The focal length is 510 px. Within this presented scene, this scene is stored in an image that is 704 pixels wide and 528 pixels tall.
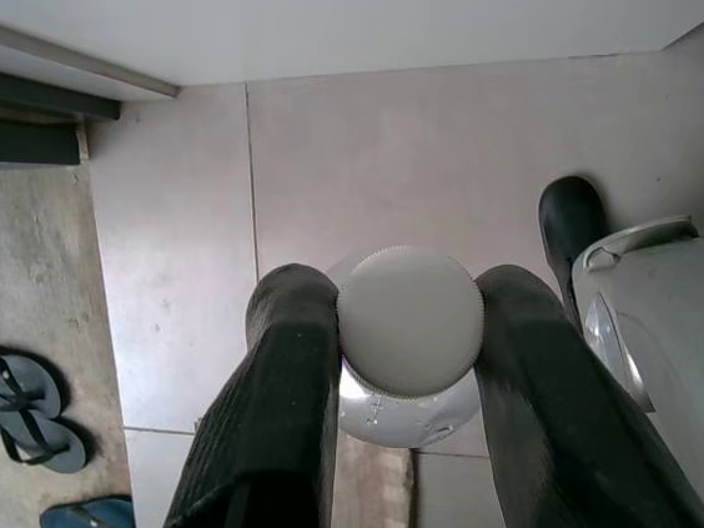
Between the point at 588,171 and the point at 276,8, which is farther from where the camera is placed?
the point at 588,171

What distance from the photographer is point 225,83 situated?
0.66 meters

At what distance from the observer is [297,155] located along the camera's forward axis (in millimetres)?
657

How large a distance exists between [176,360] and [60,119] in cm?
36.6

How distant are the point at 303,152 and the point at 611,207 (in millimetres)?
381

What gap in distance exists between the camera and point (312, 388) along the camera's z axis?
0.06 meters

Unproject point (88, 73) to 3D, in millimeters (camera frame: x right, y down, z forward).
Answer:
(-257, -186, 502)

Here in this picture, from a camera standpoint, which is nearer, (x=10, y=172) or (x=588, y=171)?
(x=588, y=171)

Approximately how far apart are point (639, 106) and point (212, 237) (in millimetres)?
557

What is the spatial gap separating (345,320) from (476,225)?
55.5 centimetres

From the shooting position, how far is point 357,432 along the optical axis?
12.4 centimetres

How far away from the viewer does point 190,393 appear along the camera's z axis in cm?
77.2

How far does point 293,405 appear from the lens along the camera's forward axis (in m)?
0.06

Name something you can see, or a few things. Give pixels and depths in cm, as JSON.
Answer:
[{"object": "round grey-white cap", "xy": [408, 330], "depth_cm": 8.6}]

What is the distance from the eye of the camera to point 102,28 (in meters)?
0.41

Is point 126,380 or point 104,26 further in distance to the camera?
point 126,380

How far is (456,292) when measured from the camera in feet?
0.29

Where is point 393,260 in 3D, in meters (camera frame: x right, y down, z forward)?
(0.008, -0.001, 0.092)
